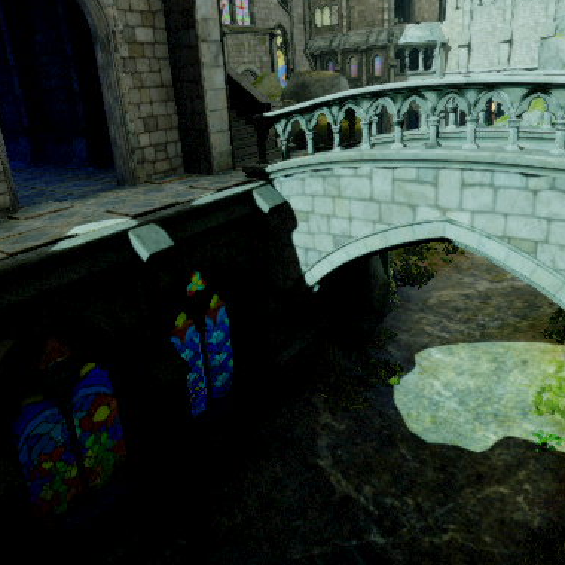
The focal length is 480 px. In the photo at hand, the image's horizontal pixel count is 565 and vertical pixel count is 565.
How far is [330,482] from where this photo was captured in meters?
10.6

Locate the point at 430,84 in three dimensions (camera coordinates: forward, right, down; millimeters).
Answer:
(7948, 2569, -3470)

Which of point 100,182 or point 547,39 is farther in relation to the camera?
point 547,39

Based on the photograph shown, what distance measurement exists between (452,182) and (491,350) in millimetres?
7748

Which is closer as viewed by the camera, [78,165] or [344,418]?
[344,418]

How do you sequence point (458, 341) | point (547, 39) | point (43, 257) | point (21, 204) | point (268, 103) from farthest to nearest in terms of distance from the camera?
point (547, 39) > point (458, 341) > point (268, 103) > point (21, 204) > point (43, 257)

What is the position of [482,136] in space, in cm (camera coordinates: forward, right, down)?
(1047, 452, -334)

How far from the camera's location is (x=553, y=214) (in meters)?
7.57

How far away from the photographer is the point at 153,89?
1095 cm

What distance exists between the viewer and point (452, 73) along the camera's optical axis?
41634mm

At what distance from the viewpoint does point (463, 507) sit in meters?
10.2

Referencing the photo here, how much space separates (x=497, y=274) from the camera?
1990cm

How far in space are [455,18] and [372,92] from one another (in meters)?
39.9

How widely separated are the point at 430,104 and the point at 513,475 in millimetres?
7890

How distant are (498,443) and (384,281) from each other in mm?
5248

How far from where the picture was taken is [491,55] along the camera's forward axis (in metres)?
39.6

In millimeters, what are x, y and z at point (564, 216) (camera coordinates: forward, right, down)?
(7486, 4463, -1079)

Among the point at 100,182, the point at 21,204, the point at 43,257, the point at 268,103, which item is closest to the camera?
the point at 43,257

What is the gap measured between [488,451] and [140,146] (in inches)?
419

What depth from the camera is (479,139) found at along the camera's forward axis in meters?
10.6

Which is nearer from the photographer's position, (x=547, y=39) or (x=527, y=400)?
(x=527, y=400)

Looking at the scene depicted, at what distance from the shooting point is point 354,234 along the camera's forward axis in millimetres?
9950

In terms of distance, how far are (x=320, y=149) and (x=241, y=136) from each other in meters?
2.28
